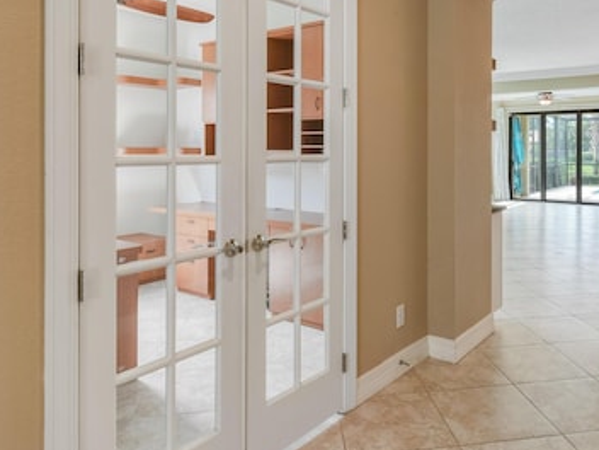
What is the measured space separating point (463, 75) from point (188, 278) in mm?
2131

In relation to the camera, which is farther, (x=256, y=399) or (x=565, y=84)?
(x=565, y=84)

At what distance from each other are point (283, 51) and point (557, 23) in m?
4.31

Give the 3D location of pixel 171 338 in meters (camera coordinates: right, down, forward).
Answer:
(-0.42, 0.38, 1.83)

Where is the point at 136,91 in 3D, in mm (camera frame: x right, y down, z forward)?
(-547, -470, 1760)

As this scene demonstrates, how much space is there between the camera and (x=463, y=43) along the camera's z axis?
2928 mm

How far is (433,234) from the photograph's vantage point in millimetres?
3071

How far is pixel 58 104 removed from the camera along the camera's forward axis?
4.79ft

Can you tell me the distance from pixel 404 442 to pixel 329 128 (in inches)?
58.6

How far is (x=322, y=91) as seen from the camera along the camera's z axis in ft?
7.79

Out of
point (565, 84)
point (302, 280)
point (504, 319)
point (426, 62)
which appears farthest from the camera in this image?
point (565, 84)

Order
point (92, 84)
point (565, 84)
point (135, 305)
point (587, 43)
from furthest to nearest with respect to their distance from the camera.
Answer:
point (565, 84)
point (587, 43)
point (135, 305)
point (92, 84)

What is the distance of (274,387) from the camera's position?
7.53 feet

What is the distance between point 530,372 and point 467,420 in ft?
2.38

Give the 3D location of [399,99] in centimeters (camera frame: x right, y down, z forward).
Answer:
(59, -73, 276)

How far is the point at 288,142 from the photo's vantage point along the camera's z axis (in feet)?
8.07

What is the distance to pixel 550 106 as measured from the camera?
11.1 metres

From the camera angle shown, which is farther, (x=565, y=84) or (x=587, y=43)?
(x=565, y=84)

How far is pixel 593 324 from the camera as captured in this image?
11.8 ft

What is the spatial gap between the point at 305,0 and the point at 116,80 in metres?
1.04

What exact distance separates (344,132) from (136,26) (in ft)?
3.55

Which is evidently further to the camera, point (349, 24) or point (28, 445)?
point (349, 24)

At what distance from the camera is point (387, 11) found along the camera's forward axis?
2.61 metres
